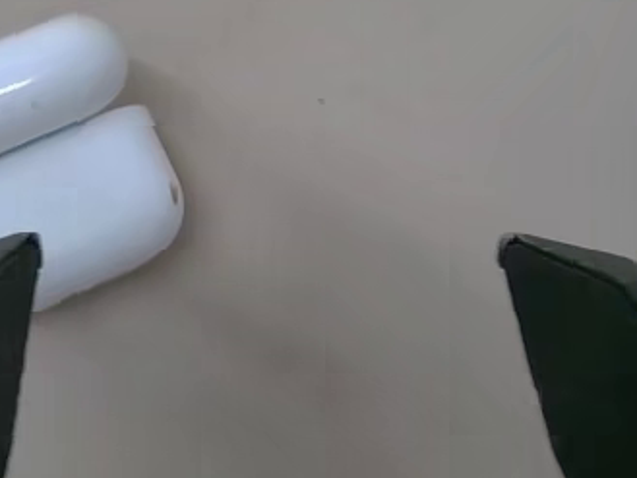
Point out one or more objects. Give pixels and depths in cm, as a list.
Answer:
- white case (39, 157): 13.7 cm

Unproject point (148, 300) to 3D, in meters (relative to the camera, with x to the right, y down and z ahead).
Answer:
(-0.036, 0.013, 0.156)

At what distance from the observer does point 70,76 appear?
0.134 meters

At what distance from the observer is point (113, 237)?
0.140m

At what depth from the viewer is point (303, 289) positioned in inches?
6.26

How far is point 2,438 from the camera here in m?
0.082

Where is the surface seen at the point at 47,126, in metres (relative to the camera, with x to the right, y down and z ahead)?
(-0.051, -0.021, 0.136)

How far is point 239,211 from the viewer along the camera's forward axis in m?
0.165

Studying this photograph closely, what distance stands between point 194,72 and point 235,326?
0.196ft

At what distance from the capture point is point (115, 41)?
14.1cm

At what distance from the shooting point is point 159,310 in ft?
0.511

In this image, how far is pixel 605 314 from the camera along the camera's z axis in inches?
3.30
